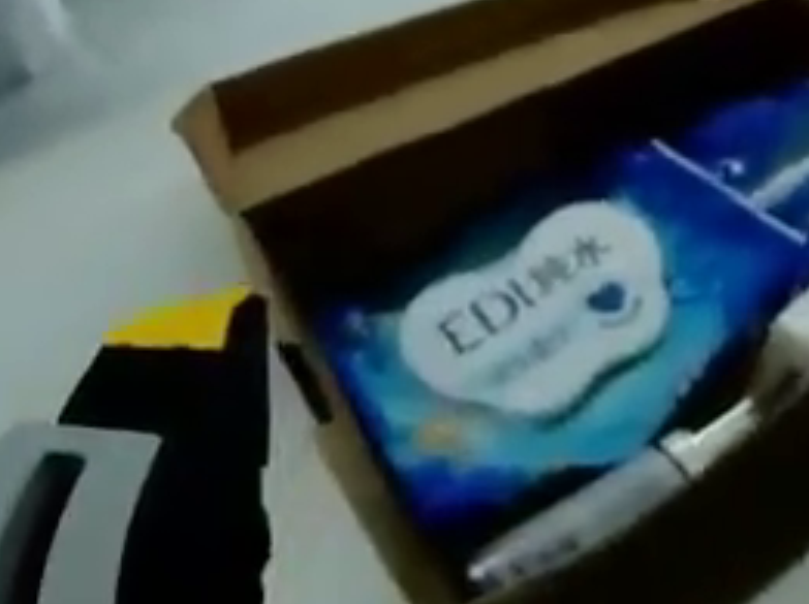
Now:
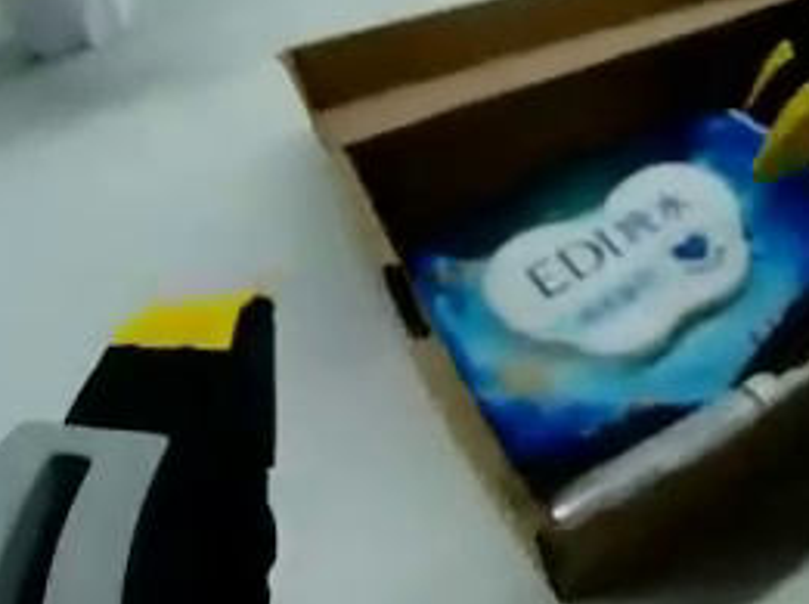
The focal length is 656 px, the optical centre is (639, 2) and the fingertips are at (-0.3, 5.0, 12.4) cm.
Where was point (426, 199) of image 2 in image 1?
[334, 254]
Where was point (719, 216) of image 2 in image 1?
[638, 261]
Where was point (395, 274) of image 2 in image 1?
[291, 351]
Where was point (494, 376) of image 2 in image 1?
[406, 434]
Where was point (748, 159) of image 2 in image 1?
[671, 195]
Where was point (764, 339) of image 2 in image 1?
[682, 394]
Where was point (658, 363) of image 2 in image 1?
[572, 422]
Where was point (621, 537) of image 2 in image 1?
out of view
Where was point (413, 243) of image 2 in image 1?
[326, 296]
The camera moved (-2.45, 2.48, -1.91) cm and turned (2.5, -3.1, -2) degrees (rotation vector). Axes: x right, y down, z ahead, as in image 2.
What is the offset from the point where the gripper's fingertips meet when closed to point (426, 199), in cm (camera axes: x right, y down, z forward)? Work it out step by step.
In image 1: (334, 254)
Lens distortion: too large to triangulate
Depth ~ 24.0 cm
Right of the camera ~ -8.4 cm
Down from the camera ~ 7.7 cm
From the fingertips = (right, down, depth) - fingertips = (-8.4, 7.7, 24.0) - (-0.3, 5.0, 12.4) = (-8.1, 2.7, 11.6) cm
Between the fingers? no
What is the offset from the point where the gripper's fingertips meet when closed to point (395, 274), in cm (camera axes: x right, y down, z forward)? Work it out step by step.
In image 1: (291, 351)
Lens distortion: too large to triangulate
Depth ~ 17.0 cm
Right of the camera ~ -7.1 cm
Down from the camera ~ 7.9 cm
From the fingertips = (right, down, depth) - fingertips = (-7.1, 7.9, 17.0) - (-0.3, 5.0, 12.4) = (-6.8, 2.9, 4.6) cm
Between the fingers? no
